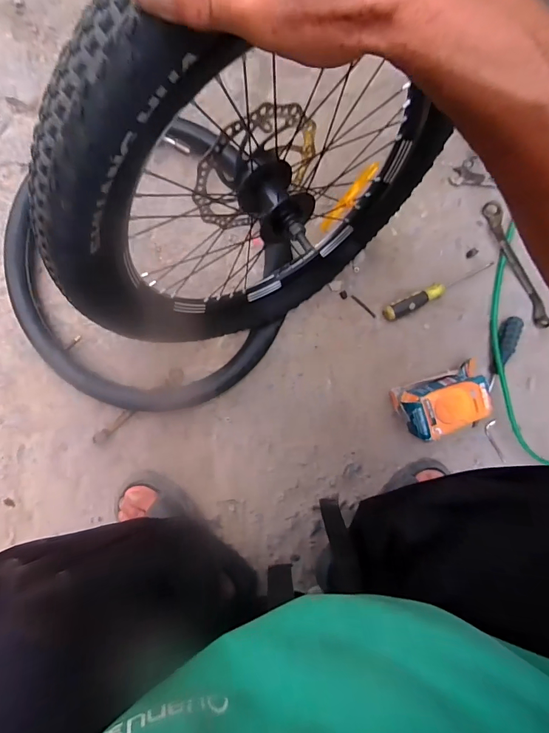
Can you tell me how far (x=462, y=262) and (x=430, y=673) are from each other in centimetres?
57.3

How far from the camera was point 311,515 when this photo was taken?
0.642 m

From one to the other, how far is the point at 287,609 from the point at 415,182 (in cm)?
50.8

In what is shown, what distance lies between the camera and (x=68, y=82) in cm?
19.5

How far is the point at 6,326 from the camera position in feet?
1.917

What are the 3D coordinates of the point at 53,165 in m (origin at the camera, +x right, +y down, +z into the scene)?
(-0.133, -0.121, 0.220)

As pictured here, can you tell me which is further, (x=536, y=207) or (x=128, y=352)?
(x=128, y=352)

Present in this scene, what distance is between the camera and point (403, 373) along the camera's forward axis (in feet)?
1.997

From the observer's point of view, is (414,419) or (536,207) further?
(414,419)

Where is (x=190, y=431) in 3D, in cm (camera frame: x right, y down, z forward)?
(-14.1, 10.8, 61.3)

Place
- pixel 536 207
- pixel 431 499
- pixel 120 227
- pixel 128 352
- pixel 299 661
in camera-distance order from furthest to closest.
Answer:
pixel 128 352 > pixel 431 499 > pixel 120 227 > pixel 299 661 > pixel 536 207

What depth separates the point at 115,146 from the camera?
219 mm

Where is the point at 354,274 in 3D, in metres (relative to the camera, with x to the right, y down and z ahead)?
(0.133, -0.152, 0.606)

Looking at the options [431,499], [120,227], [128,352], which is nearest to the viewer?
[120,227]

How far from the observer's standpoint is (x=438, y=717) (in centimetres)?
19.8

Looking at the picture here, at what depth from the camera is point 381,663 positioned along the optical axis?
0.230 m

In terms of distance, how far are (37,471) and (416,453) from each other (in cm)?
63.9

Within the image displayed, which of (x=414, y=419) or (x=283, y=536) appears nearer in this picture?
(x=414, y=419)

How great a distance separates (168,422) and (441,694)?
1.634 ft

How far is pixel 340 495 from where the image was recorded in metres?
0.637

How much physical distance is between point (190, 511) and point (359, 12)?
0.623 m

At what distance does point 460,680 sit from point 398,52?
0.323 meters

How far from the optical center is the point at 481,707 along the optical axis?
0.189 m
